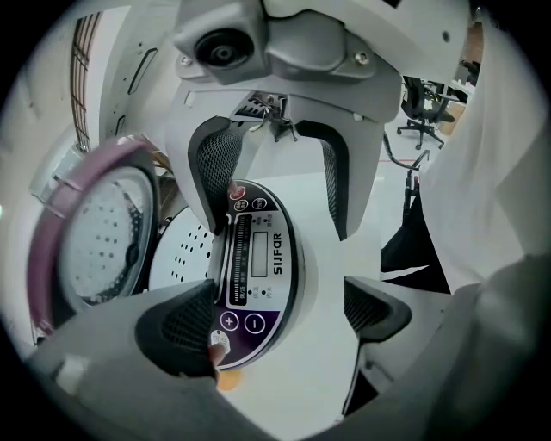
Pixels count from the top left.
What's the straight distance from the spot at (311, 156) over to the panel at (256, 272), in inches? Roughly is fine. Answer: approx. 69 in
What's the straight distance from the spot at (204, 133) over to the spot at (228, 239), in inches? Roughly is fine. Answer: approx. 3 in
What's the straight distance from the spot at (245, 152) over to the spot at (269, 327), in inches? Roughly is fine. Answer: approx. 78 in
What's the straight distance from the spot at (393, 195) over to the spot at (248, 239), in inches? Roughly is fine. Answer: approx. 55 in
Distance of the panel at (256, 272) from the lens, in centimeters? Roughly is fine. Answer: approx. 10 cm
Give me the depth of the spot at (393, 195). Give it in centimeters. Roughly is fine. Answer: approx. 95 cm
